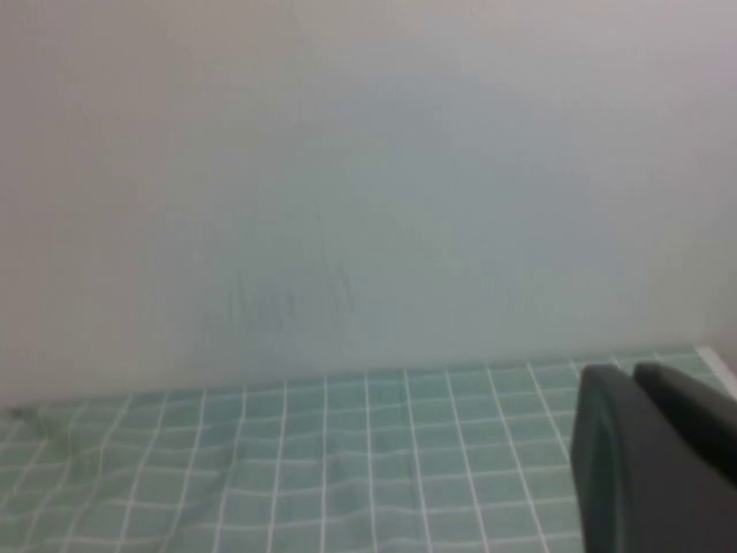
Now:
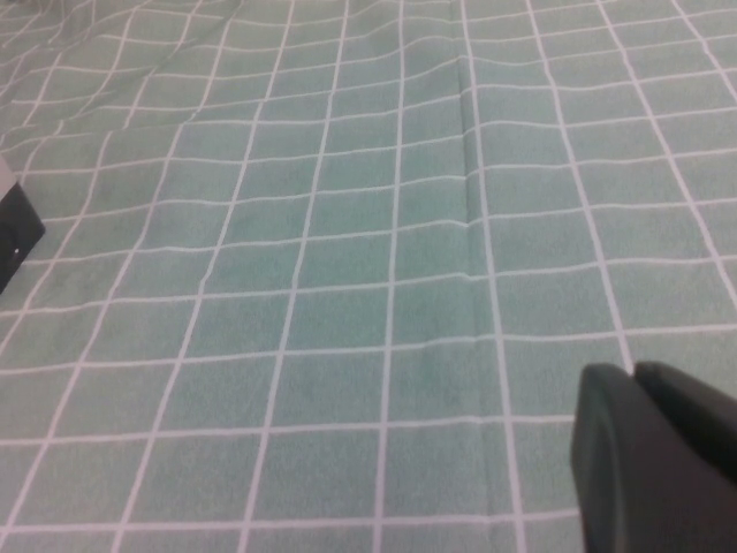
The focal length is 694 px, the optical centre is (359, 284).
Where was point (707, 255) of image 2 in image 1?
out of view
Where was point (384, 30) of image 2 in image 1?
[358, 516]
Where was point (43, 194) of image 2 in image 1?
out of view
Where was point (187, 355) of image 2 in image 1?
out of view
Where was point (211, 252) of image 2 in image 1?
out of view
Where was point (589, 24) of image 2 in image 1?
[525, 535]
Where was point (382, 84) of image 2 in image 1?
out of view
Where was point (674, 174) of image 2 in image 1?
out of view
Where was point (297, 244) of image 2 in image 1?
out of view
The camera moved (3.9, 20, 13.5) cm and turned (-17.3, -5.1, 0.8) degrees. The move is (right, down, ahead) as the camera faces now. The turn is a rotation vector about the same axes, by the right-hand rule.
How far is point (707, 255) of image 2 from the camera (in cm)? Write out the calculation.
Same point in image 1: out of view, so can't triangulate
Estimated depth ~ 29.9 cm
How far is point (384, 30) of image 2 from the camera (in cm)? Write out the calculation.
Same point in image 1: (358, 516)
Lens distortion: small
Without the rotation = (358, 516) rotated by (17.3, 5.1, -0.8) degrees = (421, 298)
Shift in y = 298 - 30 = 268 px
Pixels from centre = 298 - 284 = 14 px
Depth = (focal length * move down - pixels from centre * move ahead) / shift = (694 * 20 - 14 * 13.5) / 268 = (13880 - 189) / 268 = 13691 / 268 = 51.1 cm
